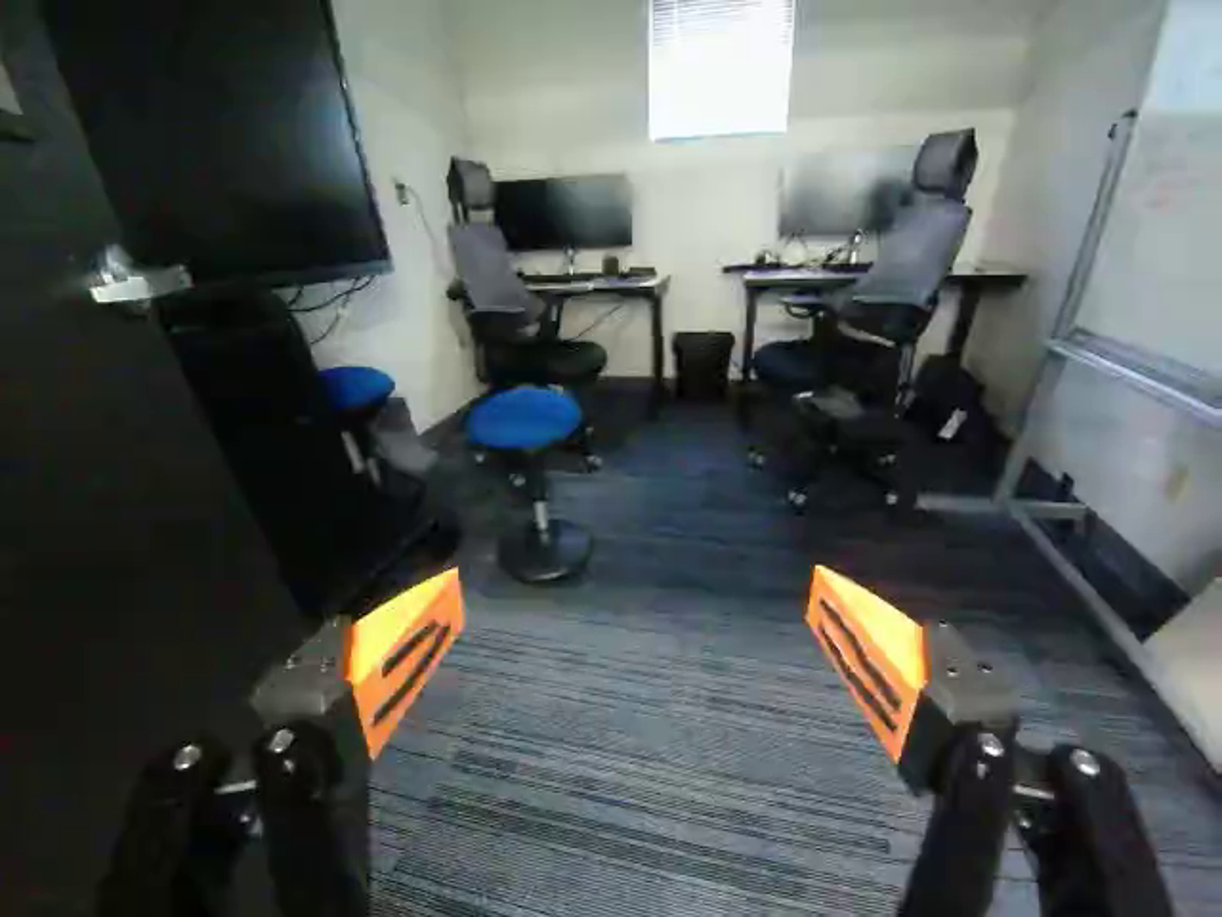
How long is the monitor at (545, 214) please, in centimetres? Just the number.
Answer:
79
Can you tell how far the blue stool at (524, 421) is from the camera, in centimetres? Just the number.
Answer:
129
